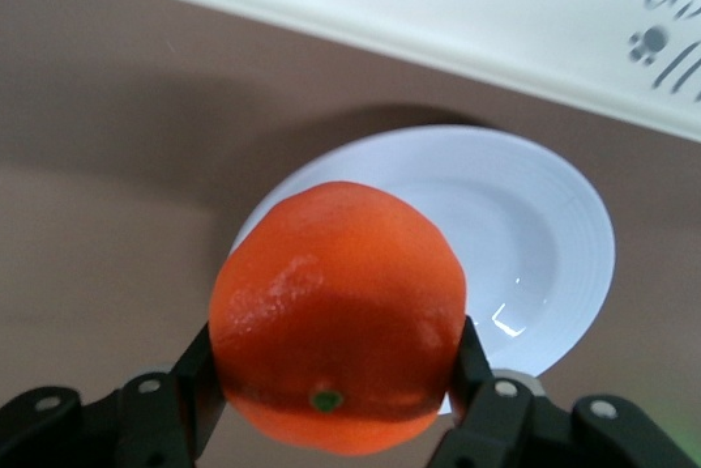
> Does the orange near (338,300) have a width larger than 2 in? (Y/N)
Y
